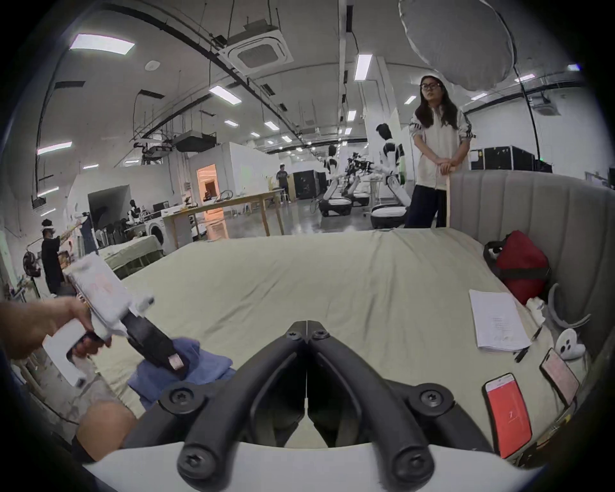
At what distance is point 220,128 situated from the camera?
610.5 cm

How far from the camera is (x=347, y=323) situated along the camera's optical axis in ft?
1.245

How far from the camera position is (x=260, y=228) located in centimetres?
401.7

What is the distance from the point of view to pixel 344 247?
84.0 cm

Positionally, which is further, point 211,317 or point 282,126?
point 282,126

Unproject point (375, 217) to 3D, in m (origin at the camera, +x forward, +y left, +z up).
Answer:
(2.396, -0.944, 0.400)

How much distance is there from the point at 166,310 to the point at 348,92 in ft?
25.002

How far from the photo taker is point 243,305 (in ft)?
1.597

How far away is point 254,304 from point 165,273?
69.7 centimetres

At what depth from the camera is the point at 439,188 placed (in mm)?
961

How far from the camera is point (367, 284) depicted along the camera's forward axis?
0.517m

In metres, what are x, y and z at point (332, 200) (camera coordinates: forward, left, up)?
(3.841, -0.528, 1.000)

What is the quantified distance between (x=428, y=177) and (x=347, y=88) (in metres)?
6.534

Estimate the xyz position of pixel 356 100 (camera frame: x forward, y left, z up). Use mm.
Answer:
(5080, -1764, 5328)

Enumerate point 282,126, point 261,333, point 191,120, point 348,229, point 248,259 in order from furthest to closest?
point 282,126 > point 191,120 > point 348,229 > point 248,259 > point 261,333

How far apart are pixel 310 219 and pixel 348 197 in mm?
1366

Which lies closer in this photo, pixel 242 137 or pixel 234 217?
pixel 234 217

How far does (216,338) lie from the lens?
1.182 feet

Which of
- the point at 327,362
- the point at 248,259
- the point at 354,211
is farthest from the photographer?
the point at 354,211

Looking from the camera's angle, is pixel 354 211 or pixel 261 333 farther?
pixel 354 211

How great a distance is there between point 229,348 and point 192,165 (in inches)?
342.54

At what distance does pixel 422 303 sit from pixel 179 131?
8.864 meters

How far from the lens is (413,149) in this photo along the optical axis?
3161 millimetres
